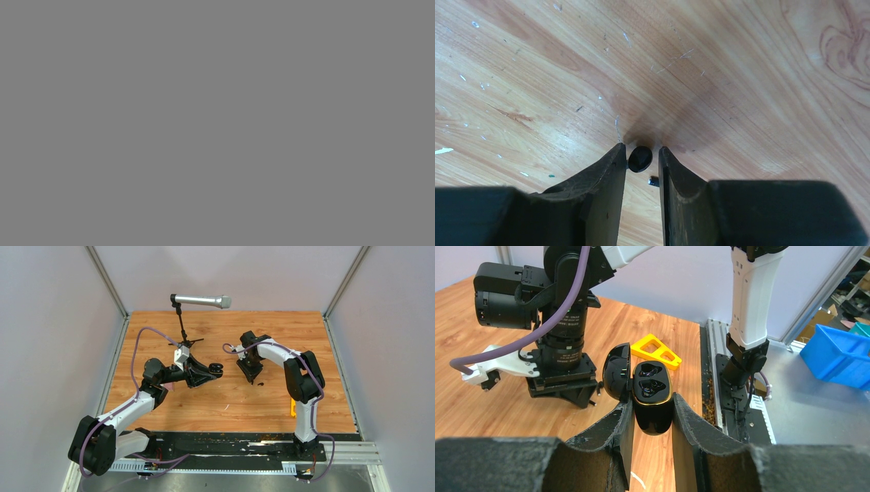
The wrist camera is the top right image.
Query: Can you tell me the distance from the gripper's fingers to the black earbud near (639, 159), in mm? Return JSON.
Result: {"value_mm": 8}
